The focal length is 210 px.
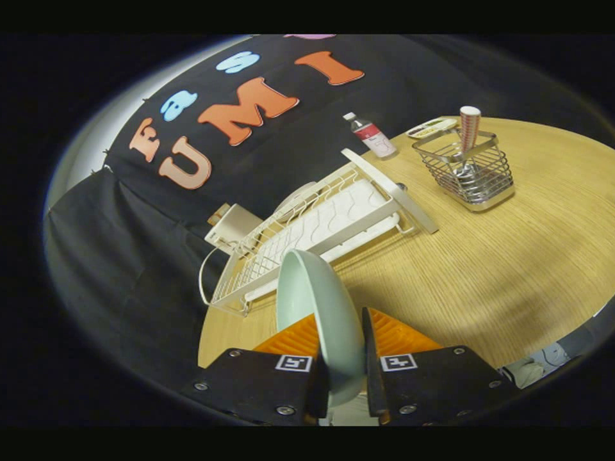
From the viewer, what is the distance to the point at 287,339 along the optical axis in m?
0.10

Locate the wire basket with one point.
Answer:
[469,169]

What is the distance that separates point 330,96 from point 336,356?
80.0 centimetres

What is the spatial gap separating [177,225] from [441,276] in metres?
1.19

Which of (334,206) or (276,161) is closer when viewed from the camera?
(334,206)

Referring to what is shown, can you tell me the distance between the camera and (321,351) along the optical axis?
8.4cm

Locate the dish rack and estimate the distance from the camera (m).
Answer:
(316, 234), 0.402 m

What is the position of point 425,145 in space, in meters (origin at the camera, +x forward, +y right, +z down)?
(0.368, 0.245, -0.217)

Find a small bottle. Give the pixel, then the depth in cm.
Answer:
(371, 136), 45.4 cm

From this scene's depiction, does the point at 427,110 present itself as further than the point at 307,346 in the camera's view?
Yes

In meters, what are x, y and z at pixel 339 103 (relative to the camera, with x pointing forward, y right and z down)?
(0.608, 0.090, -0.518)

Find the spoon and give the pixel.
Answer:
[468,138]

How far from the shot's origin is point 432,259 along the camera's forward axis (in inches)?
7.19

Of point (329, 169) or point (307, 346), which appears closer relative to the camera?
point (307, 346)

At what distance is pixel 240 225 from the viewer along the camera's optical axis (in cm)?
69.1

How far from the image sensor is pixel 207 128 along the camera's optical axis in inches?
27.69

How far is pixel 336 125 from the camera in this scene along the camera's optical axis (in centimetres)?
66.4

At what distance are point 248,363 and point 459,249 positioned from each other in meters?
0.20

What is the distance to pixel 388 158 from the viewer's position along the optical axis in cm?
47.6

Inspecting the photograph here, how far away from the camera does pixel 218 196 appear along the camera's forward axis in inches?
35.83

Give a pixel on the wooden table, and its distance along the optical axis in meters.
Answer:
(501, 256), 0.123 meters

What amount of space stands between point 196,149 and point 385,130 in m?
0.78

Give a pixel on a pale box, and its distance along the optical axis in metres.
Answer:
[232,227], 0.653 metres
